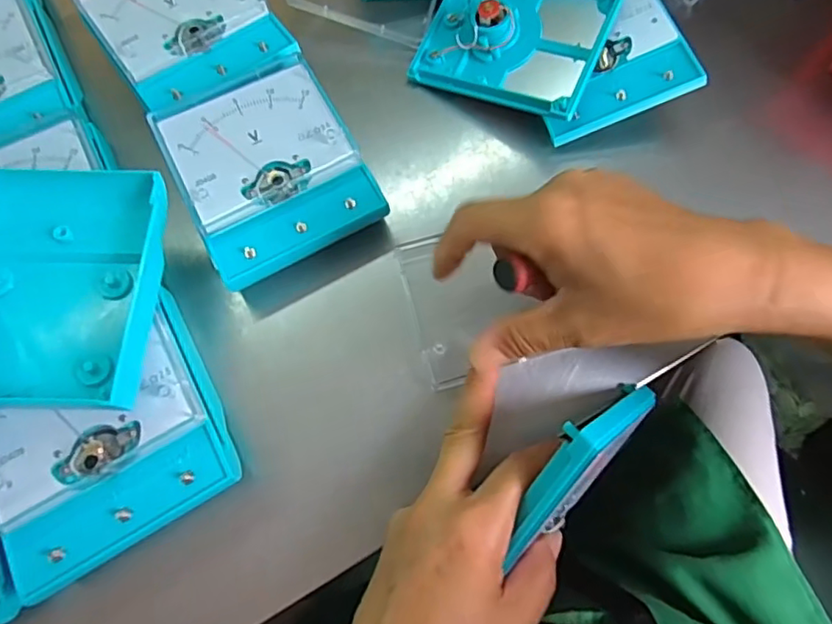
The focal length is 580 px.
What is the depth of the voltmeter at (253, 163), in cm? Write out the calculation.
Opposite edges: (227, 92), (310, 256)
Real size ≈ 10.9 cm
Size in pixels = sqrt((310 - 227)^2 + (256 - 92)^2) = 184 px
Distance from the camera = focal length * real size / size in pixels = 580 * 10.9 / 184 = 34.4 cm
